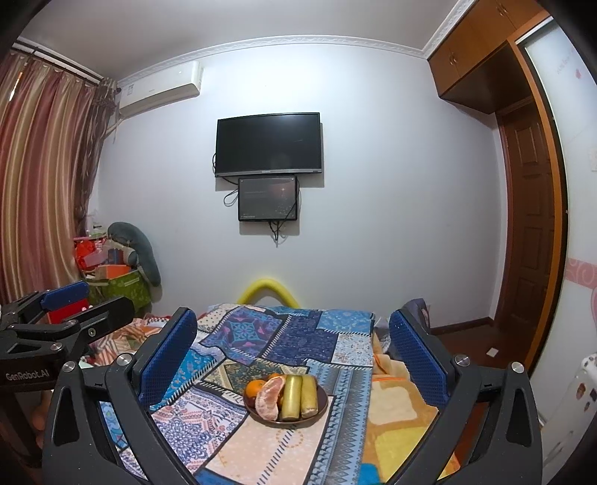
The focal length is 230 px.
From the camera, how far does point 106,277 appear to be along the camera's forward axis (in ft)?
3.90

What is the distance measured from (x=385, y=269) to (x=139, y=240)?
6.019 feet

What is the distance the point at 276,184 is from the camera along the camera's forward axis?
4.716 ft

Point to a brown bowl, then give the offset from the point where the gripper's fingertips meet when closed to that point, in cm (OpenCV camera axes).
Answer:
(320, 408), offset (6.1, 31.1, 27.7)

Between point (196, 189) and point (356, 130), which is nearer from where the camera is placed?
point (356, 130)

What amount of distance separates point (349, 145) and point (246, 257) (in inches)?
42.01

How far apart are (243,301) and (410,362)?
5.225 ft

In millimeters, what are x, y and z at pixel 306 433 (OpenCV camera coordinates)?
(31, 373, 350)

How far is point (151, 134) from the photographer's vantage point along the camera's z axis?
1511mm

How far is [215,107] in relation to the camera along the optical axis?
1460 millimetres

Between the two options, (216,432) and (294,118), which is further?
(294,118)

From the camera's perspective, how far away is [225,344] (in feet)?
2.11

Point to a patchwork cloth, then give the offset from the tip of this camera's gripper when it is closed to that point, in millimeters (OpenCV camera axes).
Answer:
(242, 440), offset (-95, 335, 191)

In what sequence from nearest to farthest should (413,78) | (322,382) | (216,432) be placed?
1. (216,432)
2. (322,382)
3. (413,78)

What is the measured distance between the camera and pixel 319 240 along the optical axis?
154.8 centimetres

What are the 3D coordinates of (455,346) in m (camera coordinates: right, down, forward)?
(1.324, 0.800, 1.384)

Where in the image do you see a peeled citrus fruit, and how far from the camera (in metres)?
(269, 400), 0.390 metres

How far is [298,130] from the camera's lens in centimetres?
139.3

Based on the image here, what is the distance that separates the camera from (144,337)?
0.90 m

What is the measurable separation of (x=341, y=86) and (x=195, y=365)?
6.102 ft
